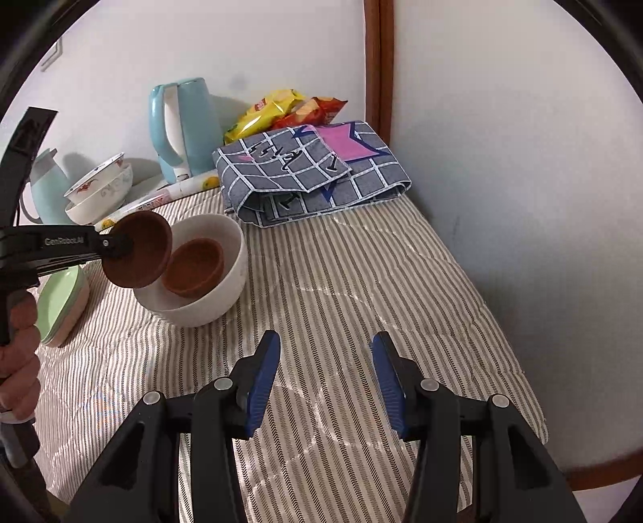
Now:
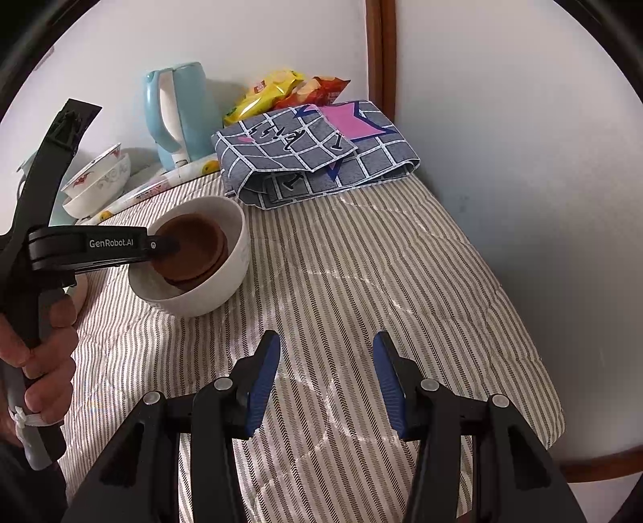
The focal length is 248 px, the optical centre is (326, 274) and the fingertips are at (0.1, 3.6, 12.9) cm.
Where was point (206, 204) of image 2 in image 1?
[207, 221]
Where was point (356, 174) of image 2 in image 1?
[350, 195]
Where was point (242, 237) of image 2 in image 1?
[241, 253]
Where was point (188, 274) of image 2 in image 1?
[189, 287]
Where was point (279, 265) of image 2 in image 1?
[274, 281]
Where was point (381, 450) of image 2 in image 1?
[366, 455]
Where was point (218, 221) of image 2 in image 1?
[218, 237]
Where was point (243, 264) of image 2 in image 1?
[241, 279]
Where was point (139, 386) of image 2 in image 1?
[138, 390]
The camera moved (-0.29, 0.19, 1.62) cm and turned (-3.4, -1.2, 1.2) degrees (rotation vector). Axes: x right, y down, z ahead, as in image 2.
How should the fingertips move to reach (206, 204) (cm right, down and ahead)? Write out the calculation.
Same point in image 1: (207, 221)
Lens distortion: too large to triangulate
Depth by eye ~ 21.9 cm
Right of the camera ~ -11.9 cm
Down from the camera ~ -6.9 cm
Offset = (right, down, depth) - fingertips = (-11.9, -6.9, 21.9) - (0.1, 3.6, 12.9) = (-12.0, -10.5, 9.0) cm
Would closing now pinch that exact spot? no
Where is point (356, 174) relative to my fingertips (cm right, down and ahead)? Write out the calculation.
Same point in image 1: (350, 195)
Lens distortion: small
Without the rotation = (350, 195) rotated by (3.4, 1.2, -1.2) degrees = (354, 178)
Disparity in y = 178 - 174 = 4 px, too small to triangulate
Depth by eye ~ 30.4 cm
Right of the camera ~ 3.9 cm
Down from the camera ~ -13.0 cm
Offset = (right, down, depth) - fingertips = (3.9, -13.0, 30.4) - (0.1, 3.6, 12.9) = (3.8, -16.6, 17.5) cm
Would closing now pinch that exact spot? no
